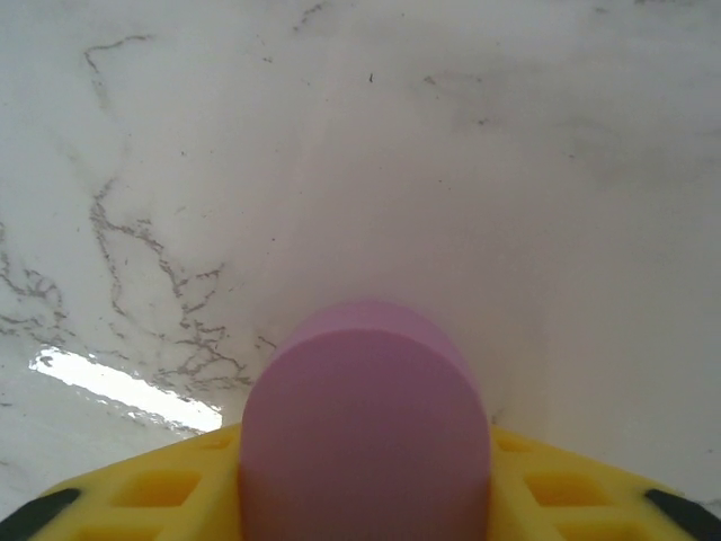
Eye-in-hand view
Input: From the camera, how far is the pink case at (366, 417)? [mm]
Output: That's 68 millimetres.
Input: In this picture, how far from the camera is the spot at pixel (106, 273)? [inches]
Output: About 3.6 inches from the camera.
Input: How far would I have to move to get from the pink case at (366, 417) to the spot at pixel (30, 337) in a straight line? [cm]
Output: Around 8.0 centimetres, point to point.
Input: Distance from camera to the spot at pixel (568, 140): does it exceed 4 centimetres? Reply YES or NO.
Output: YES.
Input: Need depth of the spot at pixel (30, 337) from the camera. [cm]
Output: 9.7 centimetres or so.
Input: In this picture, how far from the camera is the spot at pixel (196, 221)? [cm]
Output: Estimated at 8.9 centimetres.
